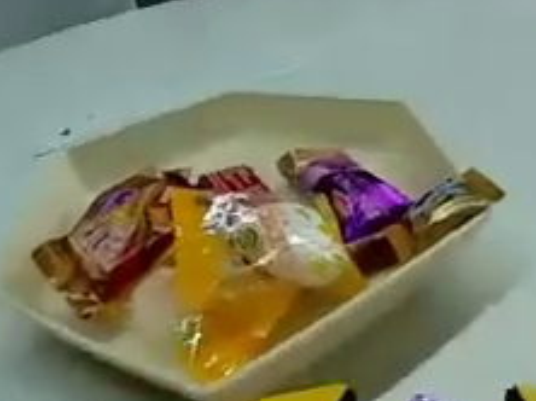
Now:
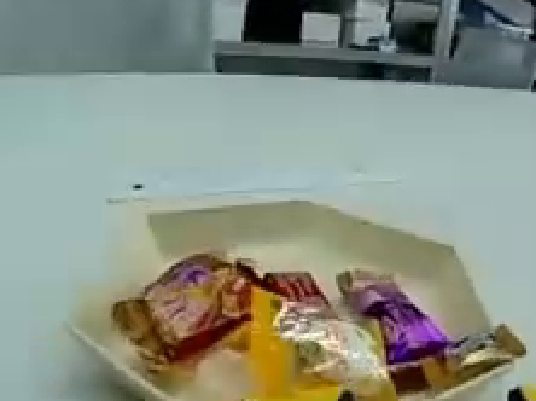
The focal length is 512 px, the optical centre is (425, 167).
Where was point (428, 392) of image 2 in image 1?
[397, 265]
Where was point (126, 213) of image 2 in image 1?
[50, 160]
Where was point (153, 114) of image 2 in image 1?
[77, 63]
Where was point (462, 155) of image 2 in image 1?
[401, 23]
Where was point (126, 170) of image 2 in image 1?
[52, 121]
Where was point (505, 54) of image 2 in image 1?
out of view
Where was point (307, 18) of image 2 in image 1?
out of view
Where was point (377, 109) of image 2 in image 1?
[307, 0]
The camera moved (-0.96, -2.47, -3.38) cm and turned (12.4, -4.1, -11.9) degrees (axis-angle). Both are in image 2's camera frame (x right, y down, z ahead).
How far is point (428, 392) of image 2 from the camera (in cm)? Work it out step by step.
Same point in image 1: (397, 265)
Lens distortion: too large to triangulate
Depth by eye ≈ 21.8 cm
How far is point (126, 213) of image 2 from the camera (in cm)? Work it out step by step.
Same point in image 1: (50, 160)
Lens distortion: too large to triangulate
Depth by eye ≈ 33.8 cm
